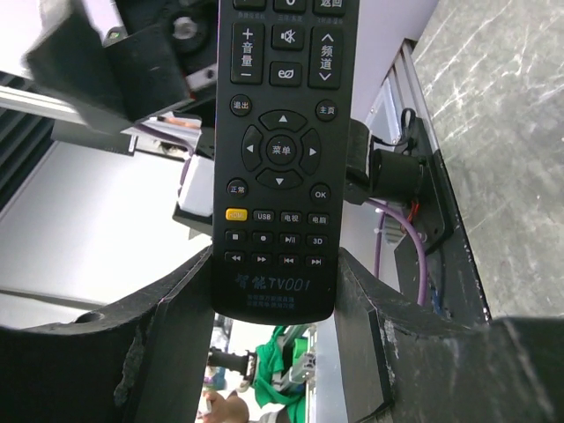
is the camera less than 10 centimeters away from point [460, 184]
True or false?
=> False.
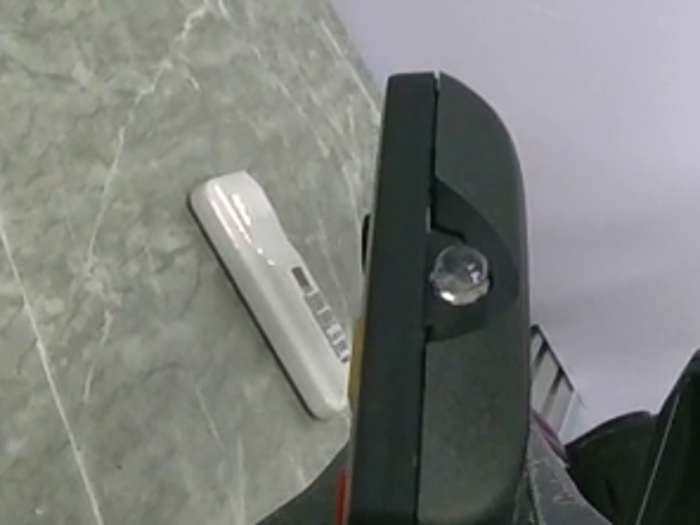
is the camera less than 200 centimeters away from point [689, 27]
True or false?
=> True.
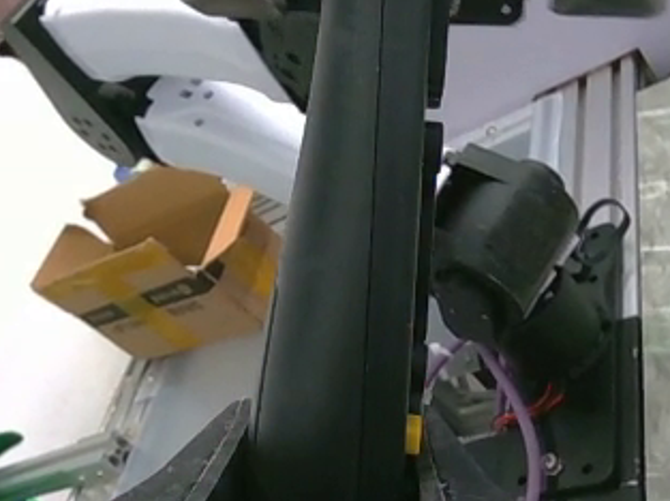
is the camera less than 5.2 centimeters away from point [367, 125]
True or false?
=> False.
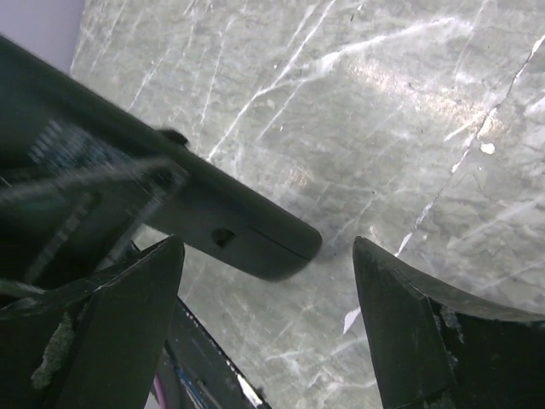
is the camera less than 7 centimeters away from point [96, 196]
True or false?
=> False.
